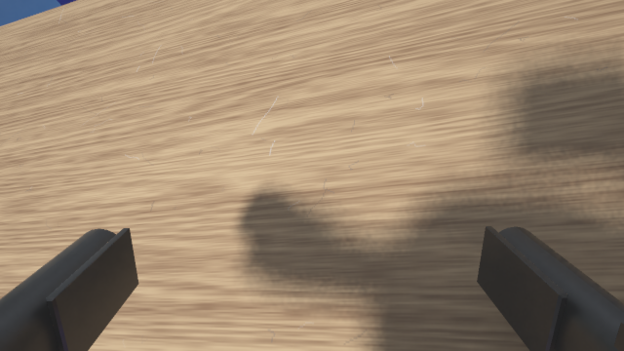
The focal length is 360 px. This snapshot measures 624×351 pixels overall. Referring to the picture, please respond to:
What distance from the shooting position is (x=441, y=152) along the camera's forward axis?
13.6 cm

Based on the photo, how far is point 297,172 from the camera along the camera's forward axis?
0.153 metres

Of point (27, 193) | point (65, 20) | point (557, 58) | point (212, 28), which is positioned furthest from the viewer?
point (65, 20)

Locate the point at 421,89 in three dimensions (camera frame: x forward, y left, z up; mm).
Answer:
(156, -47, 37)

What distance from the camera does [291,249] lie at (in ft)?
0.439

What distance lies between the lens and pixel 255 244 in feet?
0.458

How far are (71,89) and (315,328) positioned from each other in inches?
9.91

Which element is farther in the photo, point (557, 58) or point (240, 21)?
point (240, 21)

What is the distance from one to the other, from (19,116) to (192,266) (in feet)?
0.715

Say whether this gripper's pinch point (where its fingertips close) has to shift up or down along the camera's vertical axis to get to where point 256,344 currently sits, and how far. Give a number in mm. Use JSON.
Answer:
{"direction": "down", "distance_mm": 34}

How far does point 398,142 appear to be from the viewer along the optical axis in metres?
0.144

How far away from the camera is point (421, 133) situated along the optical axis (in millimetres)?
143

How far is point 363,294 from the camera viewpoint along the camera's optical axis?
11.6 centimetres

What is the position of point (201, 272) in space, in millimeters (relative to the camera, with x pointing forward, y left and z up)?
(141, 43, -38)

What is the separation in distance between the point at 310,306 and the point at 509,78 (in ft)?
0.383

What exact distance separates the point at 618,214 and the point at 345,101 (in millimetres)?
106

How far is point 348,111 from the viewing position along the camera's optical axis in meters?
0.162

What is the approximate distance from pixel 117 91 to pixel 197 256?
0.152 metres

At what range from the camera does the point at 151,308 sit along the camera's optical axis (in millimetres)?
139

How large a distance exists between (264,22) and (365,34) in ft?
0.236

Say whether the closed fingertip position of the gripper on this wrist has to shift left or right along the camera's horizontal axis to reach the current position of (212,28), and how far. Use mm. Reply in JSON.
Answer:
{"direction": "left", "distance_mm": 66}

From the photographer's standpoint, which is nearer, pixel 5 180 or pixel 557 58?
pixel 557 58

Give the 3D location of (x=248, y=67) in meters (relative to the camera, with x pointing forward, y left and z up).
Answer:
(0.205, 0.036, 0.061)

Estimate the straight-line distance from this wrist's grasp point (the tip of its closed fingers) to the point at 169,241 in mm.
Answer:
84

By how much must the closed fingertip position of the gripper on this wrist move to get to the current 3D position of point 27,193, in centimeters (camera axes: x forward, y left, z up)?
(11.1, 16.2, 1.1)

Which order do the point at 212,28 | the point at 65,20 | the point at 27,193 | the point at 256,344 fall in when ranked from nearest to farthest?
the point at 256,344 → the point at 27,193 → the point at 212,28 → the point at 65,20

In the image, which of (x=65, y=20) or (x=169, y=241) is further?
(x=65, y=20)
